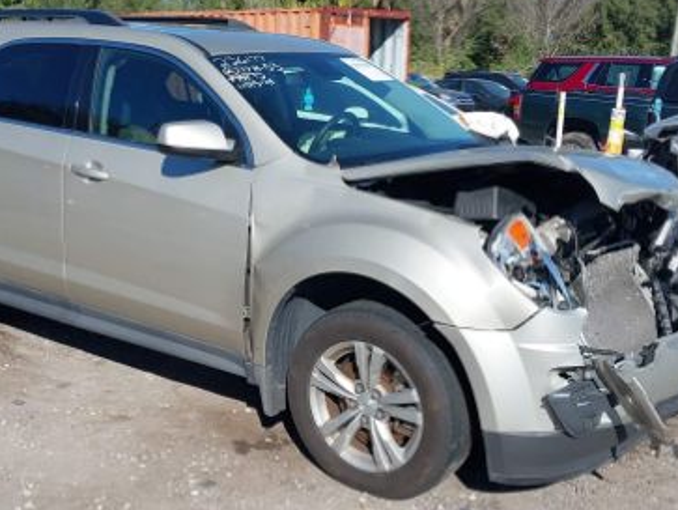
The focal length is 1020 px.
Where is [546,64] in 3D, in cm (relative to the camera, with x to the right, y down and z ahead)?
(322, -297, 1596)

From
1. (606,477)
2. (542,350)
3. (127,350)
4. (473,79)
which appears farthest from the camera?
(473,79)

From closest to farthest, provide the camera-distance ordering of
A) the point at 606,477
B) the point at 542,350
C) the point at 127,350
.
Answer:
the point at 542,350, the point at 606,477, the point at 127,350

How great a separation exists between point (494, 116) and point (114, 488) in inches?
120

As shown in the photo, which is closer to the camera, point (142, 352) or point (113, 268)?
point (113, 268)

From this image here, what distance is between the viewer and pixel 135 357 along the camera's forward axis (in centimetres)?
576

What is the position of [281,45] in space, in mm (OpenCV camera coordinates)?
(-301, -1087, 5244)

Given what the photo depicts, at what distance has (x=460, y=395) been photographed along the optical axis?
12.8 ft

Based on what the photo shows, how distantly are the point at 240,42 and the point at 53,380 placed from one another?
6.65 feet

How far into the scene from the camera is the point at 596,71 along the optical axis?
15.2 meters

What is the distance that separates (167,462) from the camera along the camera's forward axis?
14.5 feet

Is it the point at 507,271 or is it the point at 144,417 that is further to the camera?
the point at 144,417

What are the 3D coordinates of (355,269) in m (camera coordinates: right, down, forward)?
(0.06, 0.06, 4.00)

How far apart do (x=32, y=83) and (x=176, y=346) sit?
168cm

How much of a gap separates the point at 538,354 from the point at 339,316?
81 cm

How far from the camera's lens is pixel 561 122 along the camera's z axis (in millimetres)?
13971

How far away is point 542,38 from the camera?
158 ft

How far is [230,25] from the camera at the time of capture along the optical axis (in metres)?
5.91

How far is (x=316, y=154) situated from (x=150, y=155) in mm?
819

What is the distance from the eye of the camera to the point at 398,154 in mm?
4645

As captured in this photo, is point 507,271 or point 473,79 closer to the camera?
point 507,271

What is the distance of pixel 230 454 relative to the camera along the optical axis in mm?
4528

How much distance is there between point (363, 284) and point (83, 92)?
1.88 m
